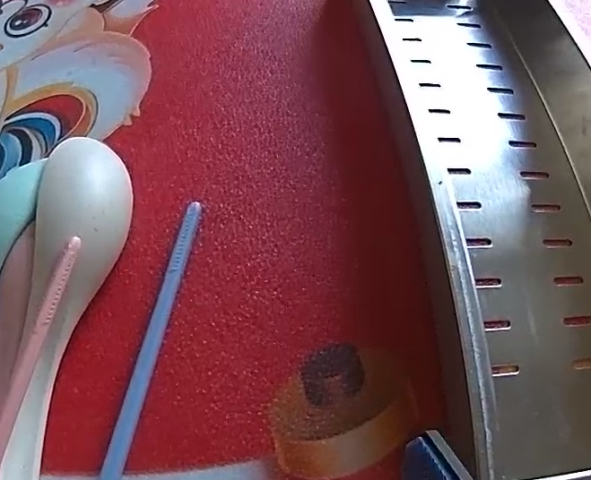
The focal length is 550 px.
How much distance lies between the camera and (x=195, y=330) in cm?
17.7

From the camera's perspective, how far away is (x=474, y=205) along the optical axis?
0.209m

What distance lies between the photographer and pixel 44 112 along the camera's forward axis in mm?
225

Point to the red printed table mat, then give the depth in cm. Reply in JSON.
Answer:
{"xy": [246, 173], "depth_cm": 21.0}

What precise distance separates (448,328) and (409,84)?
81mm

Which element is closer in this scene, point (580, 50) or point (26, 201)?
point (26, 201)

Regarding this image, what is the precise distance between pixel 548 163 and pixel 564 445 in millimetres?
117

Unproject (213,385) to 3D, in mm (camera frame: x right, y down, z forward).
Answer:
(-25, 46, 169)

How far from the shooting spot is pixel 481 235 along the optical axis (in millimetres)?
201

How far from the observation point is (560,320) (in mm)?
185

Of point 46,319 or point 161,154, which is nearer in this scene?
point 46,319

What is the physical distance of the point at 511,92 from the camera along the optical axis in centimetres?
24.4

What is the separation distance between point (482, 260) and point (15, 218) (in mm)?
164

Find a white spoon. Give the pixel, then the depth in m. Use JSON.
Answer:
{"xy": [88, 199], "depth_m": 0.173}

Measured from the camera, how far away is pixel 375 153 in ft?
0.718

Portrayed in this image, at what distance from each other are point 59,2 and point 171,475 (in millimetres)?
253

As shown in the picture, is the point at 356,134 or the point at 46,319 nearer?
the point at 46,319

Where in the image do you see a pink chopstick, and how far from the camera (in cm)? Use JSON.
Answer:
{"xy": [45, 321], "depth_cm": 14.8}

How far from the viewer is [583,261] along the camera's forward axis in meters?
0.198

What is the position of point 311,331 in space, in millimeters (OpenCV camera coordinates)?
(6, 30, 180)
